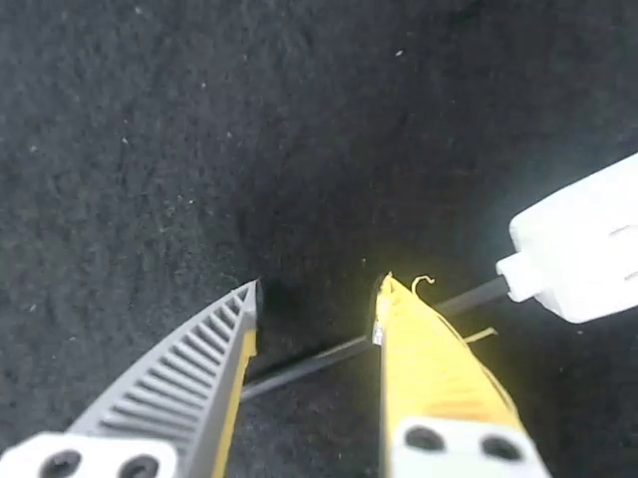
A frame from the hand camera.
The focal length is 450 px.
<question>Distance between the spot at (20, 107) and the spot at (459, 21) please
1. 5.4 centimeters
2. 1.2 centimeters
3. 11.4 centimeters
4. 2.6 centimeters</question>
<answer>3</answer>
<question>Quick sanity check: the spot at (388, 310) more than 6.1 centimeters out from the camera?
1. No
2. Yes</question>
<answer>2</answer>
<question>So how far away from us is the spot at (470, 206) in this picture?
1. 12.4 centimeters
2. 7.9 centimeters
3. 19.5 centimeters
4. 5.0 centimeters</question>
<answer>1</answer>
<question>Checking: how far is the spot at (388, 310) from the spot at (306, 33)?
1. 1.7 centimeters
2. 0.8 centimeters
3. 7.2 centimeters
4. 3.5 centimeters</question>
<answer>3</answer>
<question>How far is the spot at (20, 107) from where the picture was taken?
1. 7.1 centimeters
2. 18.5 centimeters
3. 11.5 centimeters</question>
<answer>3</answer>
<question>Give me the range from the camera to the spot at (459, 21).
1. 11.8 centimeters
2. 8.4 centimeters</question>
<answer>1</answer>
